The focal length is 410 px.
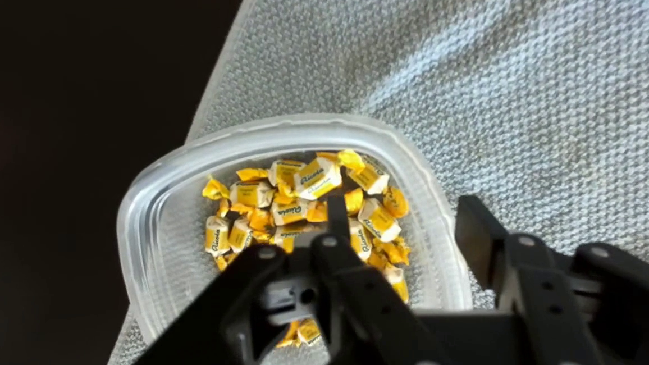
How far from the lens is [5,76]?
275 mm

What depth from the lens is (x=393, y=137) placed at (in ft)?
0.721

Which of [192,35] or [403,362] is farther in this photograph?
[192,35]

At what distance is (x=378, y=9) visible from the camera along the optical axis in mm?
217

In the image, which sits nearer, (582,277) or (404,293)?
(582,277)

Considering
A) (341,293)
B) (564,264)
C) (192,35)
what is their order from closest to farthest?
(341,293)
(564,264)
(192,35)

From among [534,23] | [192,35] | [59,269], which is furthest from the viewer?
[59,269]

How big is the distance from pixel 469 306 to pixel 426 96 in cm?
12.3

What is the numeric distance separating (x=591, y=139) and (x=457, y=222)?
0.334 feet

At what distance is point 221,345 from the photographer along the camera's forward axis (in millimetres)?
85

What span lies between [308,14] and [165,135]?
0.115m

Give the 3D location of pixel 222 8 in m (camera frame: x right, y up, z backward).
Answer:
(-0.057, 0.098, -0.234)

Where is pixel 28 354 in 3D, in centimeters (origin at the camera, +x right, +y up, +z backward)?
(-23.8, -13.9, -33.5)

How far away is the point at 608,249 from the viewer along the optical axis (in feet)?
0.385

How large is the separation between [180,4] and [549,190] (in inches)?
9.08

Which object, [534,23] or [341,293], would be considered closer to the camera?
[341,293]

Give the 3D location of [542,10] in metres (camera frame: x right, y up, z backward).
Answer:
(0.106, 0.084, -0.200)

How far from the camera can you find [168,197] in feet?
0.819

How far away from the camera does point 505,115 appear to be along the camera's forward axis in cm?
21.7

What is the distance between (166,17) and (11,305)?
0.259m

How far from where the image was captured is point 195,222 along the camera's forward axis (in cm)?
25.9

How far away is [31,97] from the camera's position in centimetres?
27.5

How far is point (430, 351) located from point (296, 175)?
160mm
